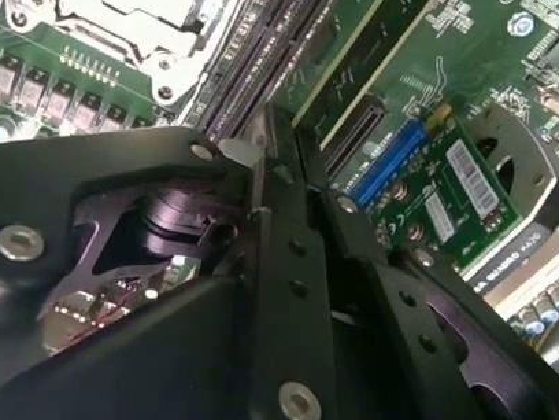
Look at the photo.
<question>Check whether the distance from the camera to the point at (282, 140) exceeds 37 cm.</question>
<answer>Nope.</answer>
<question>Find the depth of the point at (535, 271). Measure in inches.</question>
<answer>9.1 in.</answer>
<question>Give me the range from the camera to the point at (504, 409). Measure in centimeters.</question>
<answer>10.6 cm.</answer>
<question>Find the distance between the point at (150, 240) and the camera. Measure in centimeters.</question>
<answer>11.1 cm.</answer>
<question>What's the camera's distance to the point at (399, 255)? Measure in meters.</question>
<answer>0.126 m.</answer>
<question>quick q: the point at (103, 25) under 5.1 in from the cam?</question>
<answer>Nope.</answer>
